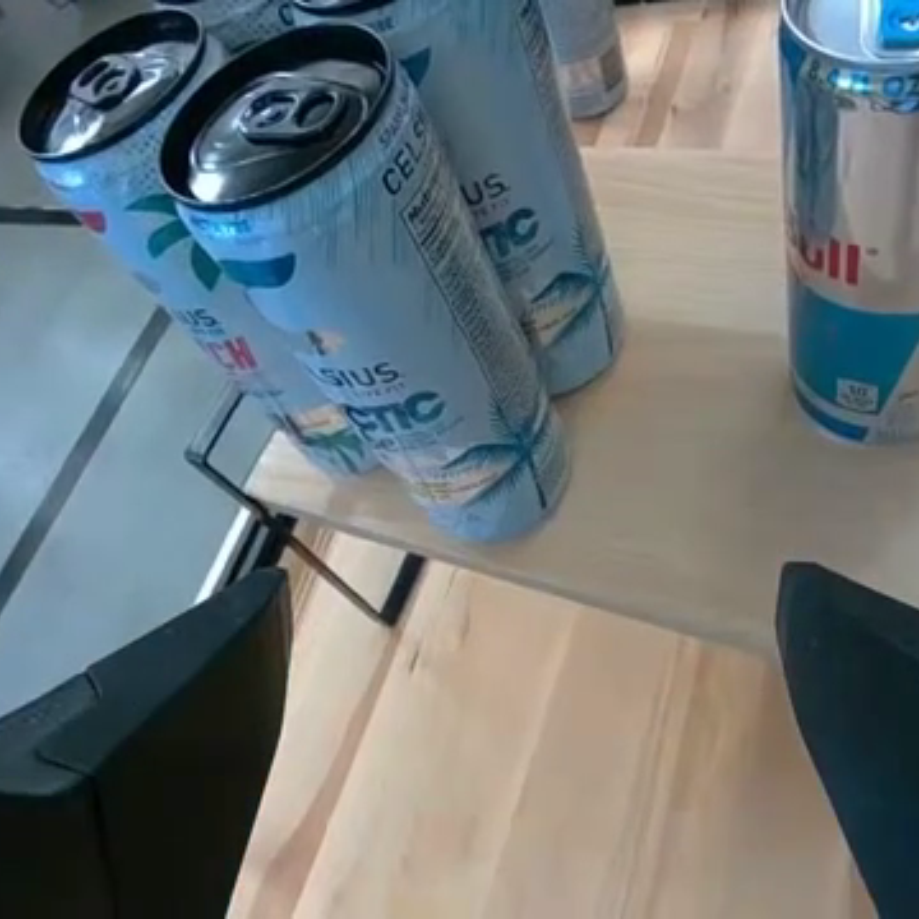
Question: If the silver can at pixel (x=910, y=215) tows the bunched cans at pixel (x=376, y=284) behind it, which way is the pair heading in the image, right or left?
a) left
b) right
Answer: b) right

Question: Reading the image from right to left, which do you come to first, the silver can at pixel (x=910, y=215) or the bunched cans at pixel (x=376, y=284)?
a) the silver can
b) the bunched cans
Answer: a) the silver can

